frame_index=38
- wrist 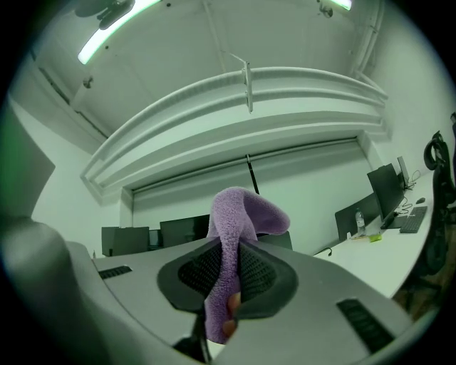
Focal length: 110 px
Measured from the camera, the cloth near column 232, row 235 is 9.5 cm away.
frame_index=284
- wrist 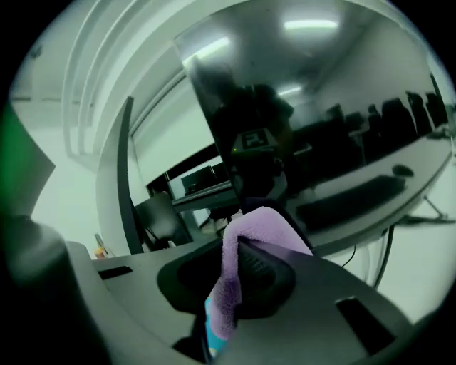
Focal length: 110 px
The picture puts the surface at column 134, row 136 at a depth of 83.0 cm.
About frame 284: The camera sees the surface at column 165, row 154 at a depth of 69.6 cm.
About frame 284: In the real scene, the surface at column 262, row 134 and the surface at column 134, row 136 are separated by 131.7 cm, point to point.
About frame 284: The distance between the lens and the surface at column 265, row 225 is 9.8 cm.
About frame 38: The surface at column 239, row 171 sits 118.3 cm from the camera.
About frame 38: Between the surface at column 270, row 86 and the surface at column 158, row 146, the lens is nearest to the surface at column 270, row 86.
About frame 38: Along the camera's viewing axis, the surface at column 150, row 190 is 133.9 cm out.
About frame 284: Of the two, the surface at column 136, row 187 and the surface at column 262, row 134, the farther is the surface at column 136, row 187.
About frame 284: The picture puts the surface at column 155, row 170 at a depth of 76.5 cm.
